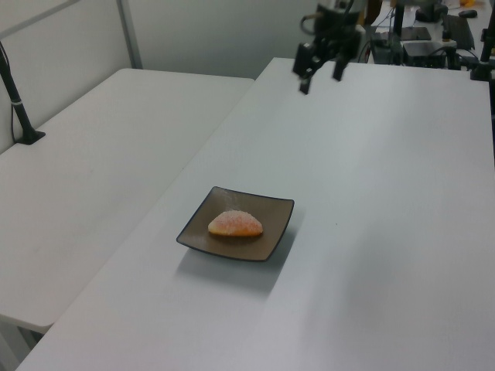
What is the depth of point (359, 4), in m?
0.78
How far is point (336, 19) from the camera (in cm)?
80.2
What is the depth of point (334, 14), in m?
0.81
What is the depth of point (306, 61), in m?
0.84
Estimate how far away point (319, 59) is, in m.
0.87
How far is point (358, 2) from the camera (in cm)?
77.8
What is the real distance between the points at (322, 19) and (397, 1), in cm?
14.5
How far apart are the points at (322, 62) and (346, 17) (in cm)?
9.3
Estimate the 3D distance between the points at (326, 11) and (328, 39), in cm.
4.9
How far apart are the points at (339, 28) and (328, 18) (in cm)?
2.7
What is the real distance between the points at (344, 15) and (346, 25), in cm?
2.0
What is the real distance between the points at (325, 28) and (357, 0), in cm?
7.2
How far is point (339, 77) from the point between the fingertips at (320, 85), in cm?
4.4
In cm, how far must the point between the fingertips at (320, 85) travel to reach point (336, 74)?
4.4
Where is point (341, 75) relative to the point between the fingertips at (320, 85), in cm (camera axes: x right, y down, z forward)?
4.2, -2.1, 0.5
